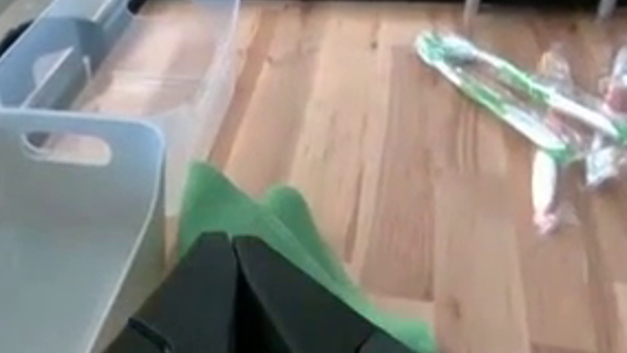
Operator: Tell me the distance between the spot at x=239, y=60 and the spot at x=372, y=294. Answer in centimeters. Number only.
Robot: 28.2
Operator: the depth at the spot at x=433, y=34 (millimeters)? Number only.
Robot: 634
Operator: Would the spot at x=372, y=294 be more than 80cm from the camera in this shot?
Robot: no
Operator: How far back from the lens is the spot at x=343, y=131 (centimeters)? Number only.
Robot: 52.4
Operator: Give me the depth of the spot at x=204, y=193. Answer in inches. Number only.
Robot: 16.2
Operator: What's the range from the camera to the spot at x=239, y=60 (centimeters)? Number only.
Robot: 61.0
